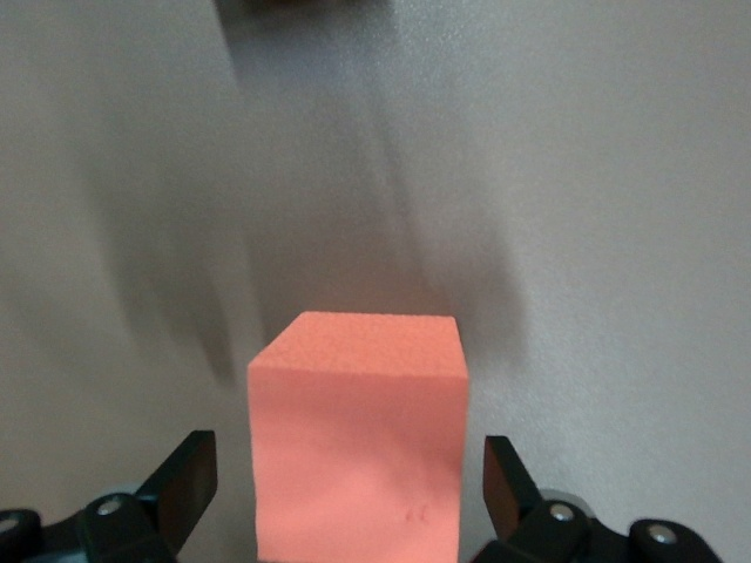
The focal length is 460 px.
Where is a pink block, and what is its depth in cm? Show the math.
Position in the image: (358, 395)
Edge pixels: (251, 438), (464, 438)
Size in the image = 464 - 251 = 213 px
Physical size ~ 5.9 cm
Distance from the camera = focal length * physical size / size in the image = 460 * 5.9 / 213 = 12.7 cm
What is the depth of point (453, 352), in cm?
13.7
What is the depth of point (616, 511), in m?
0.183
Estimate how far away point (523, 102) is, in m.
0.160
